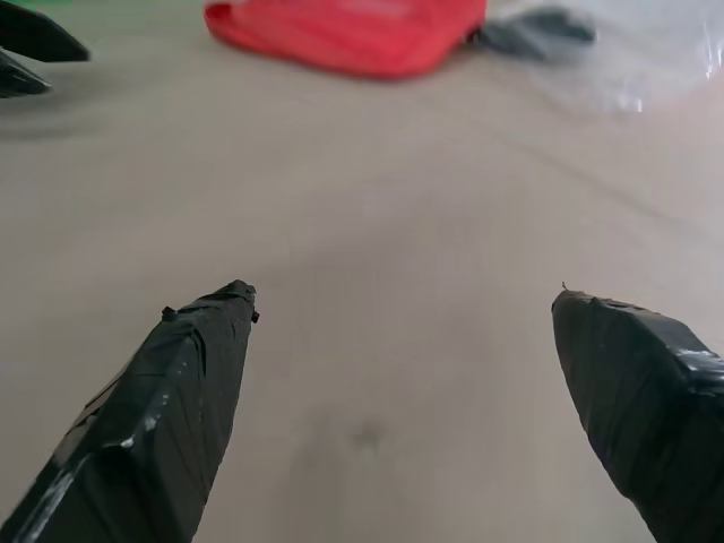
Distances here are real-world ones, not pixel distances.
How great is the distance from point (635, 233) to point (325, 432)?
0.182m

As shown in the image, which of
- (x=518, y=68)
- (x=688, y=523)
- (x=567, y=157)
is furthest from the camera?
(x=518, y=68)

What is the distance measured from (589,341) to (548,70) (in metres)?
0.373

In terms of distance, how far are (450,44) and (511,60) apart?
61 mm

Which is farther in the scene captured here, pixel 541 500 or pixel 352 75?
pixel 352 75

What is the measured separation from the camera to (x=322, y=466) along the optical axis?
0.396ft

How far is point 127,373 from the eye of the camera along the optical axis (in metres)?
0.063

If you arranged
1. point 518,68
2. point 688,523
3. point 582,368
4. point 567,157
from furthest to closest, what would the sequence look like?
point 518,68
point 567,157
point 582,368
point 688,523

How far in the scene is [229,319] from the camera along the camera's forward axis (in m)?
0.087

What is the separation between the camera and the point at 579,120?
0.315 metres

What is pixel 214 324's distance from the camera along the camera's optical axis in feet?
0.260

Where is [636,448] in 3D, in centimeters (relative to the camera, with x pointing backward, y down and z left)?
(-7.0, 2.8, -4.5)

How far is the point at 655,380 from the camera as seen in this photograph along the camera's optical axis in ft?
0.218

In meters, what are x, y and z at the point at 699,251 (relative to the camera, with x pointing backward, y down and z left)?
(-0.207, -0.009, -0.162)

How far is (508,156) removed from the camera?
0.883 ft

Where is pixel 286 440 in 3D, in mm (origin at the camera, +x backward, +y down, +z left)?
(-124, 48, 20)

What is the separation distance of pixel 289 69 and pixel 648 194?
0.280m

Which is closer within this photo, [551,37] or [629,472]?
[629,472]

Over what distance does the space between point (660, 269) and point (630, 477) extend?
0.157 meters

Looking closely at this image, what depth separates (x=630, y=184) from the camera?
0.825ft

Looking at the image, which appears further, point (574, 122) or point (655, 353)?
point (574, 122)

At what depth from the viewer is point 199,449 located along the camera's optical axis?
0.069m

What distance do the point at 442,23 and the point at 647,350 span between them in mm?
391
